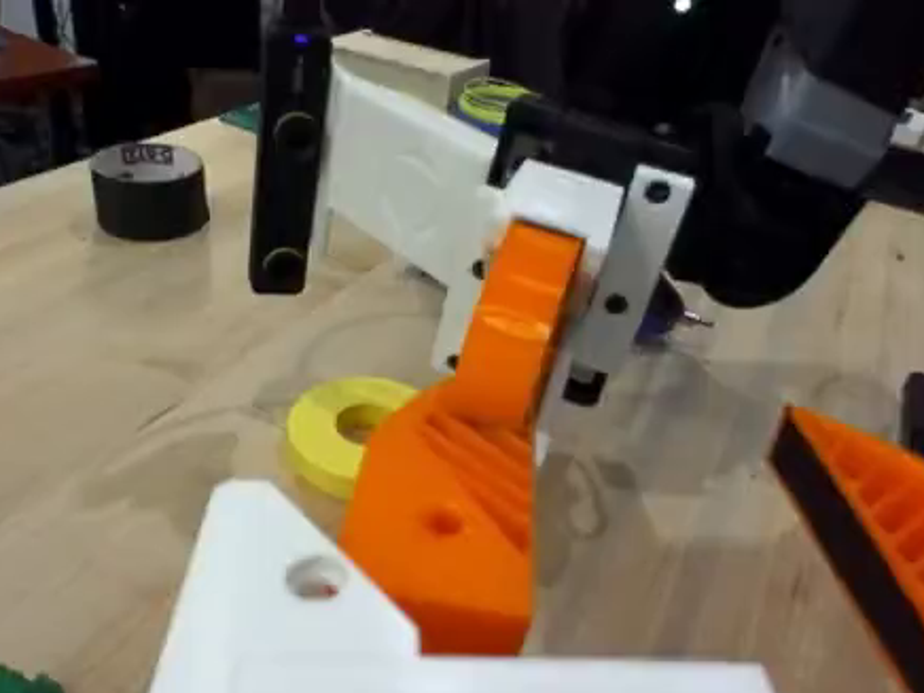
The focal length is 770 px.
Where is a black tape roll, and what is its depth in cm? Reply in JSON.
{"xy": [147, 172], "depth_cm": 59.4}
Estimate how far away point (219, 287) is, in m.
0.556
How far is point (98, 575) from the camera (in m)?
0.343
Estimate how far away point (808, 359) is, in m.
0.567
